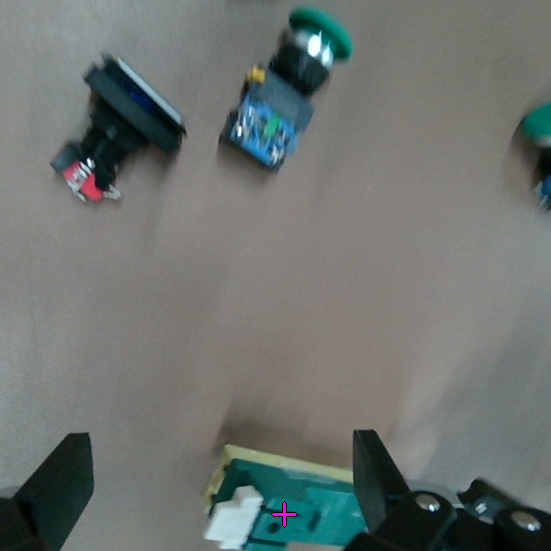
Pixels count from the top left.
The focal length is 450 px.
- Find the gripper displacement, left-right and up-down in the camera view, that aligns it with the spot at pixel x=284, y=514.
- Move 0.031 m to the right and 0.097 m down.
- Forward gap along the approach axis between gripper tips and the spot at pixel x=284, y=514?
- 0.095 m more.
